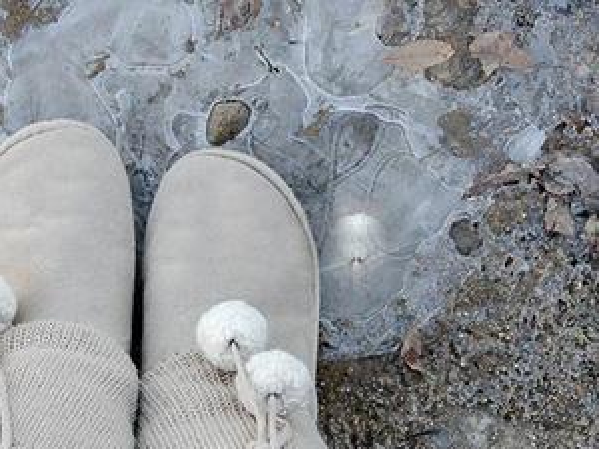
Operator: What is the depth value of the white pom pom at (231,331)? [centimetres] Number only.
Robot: 119.2
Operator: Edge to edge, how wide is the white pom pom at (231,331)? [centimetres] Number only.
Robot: 4.3
